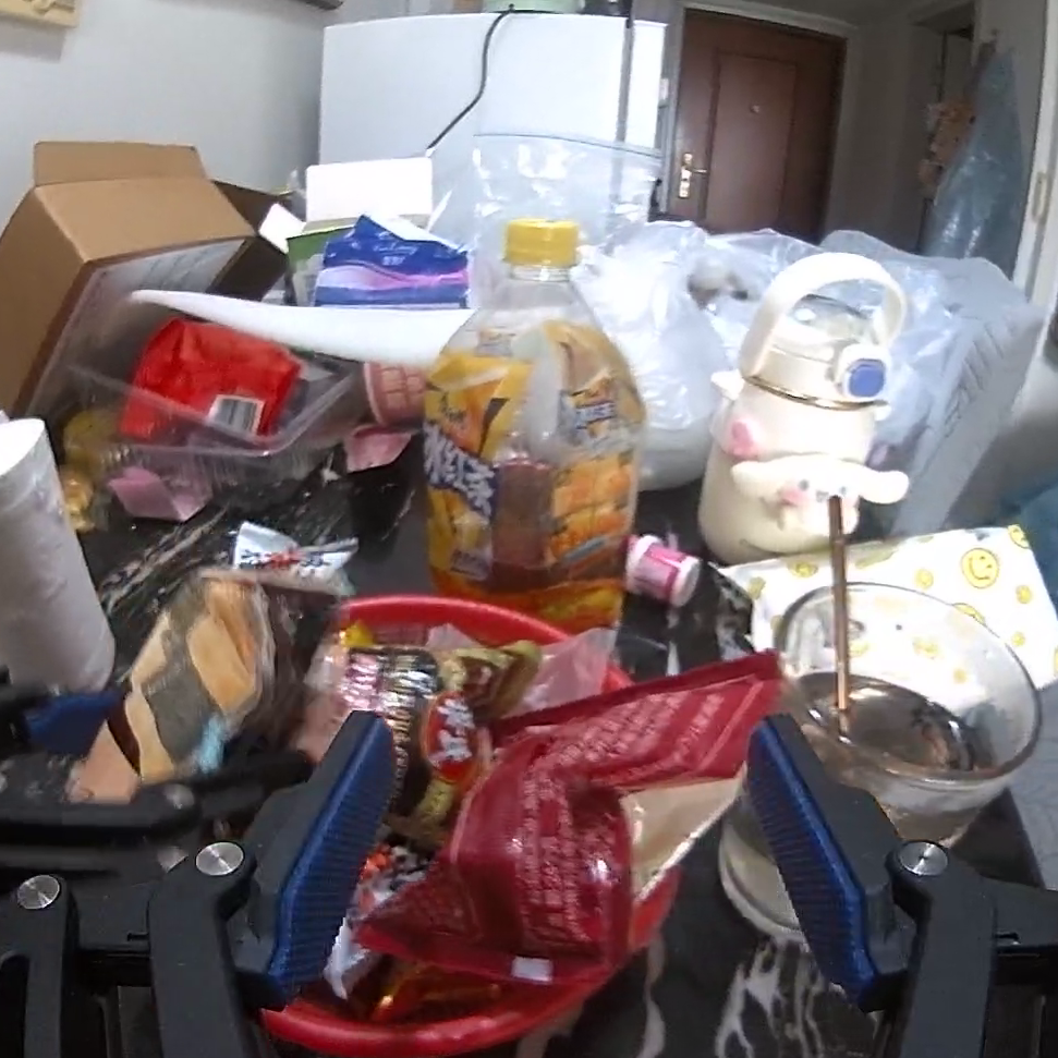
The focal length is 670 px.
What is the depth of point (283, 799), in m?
0.09
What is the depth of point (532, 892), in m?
0.12
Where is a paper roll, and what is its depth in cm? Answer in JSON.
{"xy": [20, 555], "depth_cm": 21.5}
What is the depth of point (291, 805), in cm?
9.1
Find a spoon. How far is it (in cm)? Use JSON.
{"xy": [841, 619], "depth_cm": 20.6}
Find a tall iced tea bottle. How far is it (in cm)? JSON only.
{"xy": [532, 457], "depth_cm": 25.7}
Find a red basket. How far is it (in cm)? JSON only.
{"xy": [455, 1023], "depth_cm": 13.0}
